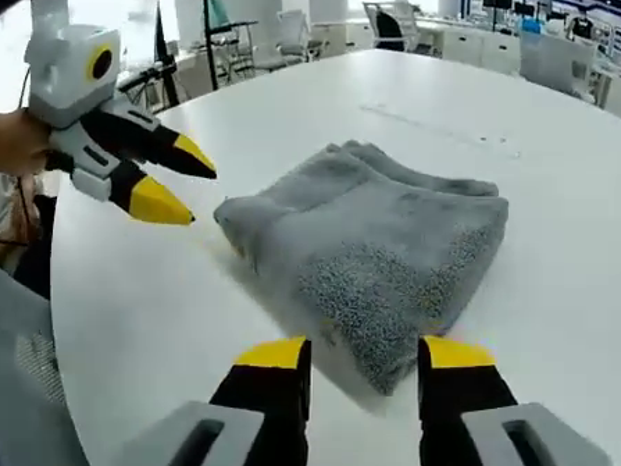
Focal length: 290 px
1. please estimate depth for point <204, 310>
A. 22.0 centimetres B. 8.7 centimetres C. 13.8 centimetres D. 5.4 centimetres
A
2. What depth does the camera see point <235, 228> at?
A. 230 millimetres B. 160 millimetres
A
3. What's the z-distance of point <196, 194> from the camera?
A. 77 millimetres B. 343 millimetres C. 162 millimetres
B
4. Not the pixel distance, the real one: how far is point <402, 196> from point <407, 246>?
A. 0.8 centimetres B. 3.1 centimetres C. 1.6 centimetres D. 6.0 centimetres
D
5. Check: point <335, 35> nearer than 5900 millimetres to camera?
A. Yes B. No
A
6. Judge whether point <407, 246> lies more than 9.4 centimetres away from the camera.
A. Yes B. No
A
